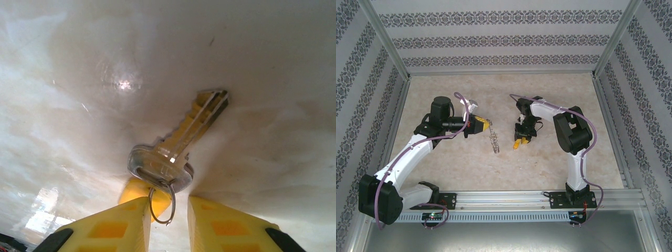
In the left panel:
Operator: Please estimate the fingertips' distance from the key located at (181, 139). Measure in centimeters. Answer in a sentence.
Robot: From the end effector fingertips to the key located at (181, 139) it is 4.2 centimeters.
